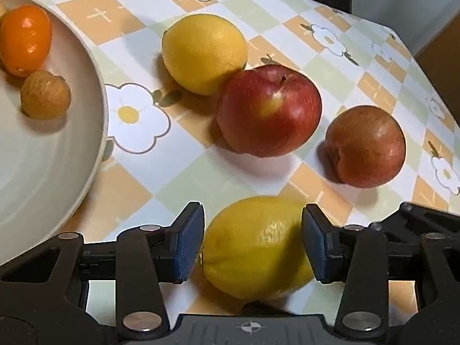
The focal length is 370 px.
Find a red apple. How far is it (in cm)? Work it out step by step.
Position in the image: (269, 111)
Edge pixels: (218, 100), (320, 121)
Span in pixels = √((320 - 218)² + (121 - 100)²) = 104 px
True span ≈ 6.7 cm
Depth = focal length · true span / span in pixels = 370 · 6.7 / 104 = 23.8 cm
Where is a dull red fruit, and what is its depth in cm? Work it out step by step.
Position in the image: (364, 146)
Edge pixels: (341, 113), (385, 183)
Span in pixels = √((385 - 341)² + (183 - 113)²) = 83 px
True span ≈ 6.4 cm
Depth = focal length · true span / span in pixels = 370 · 6.4 / 83 = 28.5 cm
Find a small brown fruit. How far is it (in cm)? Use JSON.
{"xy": [45, 96], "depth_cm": 17.3}
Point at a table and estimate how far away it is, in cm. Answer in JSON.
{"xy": [125, 201], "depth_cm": 19.2}
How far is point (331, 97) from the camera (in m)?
0.37
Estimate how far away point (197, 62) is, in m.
0.24
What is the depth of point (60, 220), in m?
0.14
